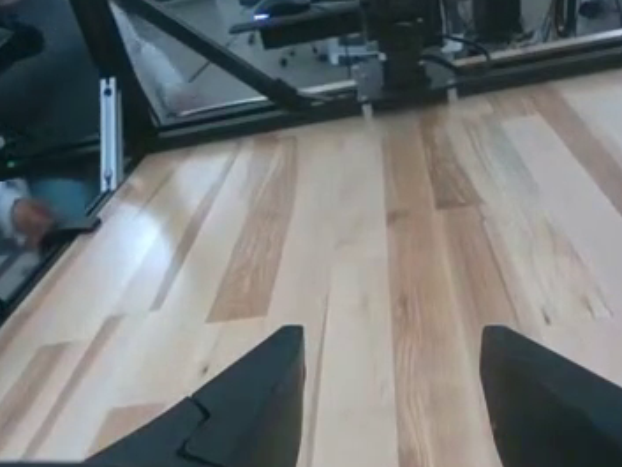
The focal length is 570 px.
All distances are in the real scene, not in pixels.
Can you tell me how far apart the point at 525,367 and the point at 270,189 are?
52.3 cm

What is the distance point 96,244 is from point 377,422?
38.1cm

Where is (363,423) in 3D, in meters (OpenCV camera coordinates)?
(0.028, 0.100, 0.299)

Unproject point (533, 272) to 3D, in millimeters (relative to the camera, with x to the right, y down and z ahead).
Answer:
(150, 26, 378)

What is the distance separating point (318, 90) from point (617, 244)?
21.07 inches

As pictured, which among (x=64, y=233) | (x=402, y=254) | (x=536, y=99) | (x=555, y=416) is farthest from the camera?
(x=536, y=99)

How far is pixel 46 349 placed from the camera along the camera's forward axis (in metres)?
0.430

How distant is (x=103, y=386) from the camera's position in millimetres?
377

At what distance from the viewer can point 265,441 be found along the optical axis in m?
0.072

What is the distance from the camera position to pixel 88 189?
2.370 feet

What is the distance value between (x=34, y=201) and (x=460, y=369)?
59.7 centimetres

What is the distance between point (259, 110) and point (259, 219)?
0.964 ft

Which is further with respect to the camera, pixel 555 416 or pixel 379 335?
pixel 379 335

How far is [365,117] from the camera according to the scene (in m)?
0.731

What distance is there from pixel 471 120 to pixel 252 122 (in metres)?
0.286

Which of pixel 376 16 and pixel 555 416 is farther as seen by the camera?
pixel 376 16

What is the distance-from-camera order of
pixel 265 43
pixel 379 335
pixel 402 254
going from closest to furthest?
pixel 379 335 → pixel 402 254 → pixel 265 43

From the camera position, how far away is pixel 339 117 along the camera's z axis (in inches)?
29.47

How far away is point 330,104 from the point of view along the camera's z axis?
0.744m

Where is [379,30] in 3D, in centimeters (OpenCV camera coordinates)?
(8.4, -24.5, 69.7)

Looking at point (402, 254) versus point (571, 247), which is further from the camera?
point (402, 254)

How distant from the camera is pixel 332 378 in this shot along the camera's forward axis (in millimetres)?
335

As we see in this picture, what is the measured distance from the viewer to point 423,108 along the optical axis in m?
0.713
